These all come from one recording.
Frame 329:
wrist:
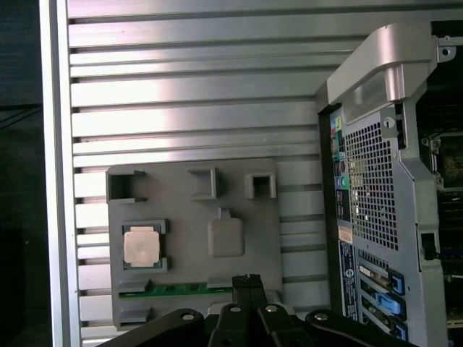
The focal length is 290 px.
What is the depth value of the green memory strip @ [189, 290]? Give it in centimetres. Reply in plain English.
The green memory strip @ [189, 290] sits about 34.8 cm away.
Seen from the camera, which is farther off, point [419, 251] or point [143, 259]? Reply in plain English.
Point [143, 259] is more distant.
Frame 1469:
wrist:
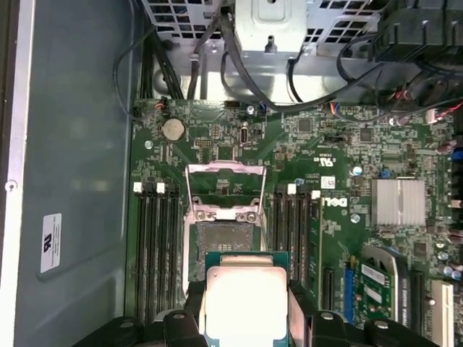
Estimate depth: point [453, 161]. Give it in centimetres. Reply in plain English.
Point [453, 161] sits about 26.7 cm away.
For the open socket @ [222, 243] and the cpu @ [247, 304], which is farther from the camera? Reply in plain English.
The open socket sits farther back.
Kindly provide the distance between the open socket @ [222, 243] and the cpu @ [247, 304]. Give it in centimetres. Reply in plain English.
The distance is about 11.6 cm.
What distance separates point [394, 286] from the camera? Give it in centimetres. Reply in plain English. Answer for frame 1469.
I'd say 19.6 cm.
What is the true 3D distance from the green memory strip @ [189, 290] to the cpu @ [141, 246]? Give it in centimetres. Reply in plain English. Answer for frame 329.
~7.9 cm
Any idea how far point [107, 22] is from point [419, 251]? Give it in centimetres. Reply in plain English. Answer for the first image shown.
~43.9 cm
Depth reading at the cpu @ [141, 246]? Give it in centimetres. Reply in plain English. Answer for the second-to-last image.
That's 35.1 cm.
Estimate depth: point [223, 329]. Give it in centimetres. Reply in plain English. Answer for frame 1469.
That's 14.8 cm.
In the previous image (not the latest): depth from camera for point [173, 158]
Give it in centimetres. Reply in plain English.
Depth: 37.7 cm.
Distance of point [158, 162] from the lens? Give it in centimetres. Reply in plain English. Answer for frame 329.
37.2 cm or so.
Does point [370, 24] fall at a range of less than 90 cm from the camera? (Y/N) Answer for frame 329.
Y
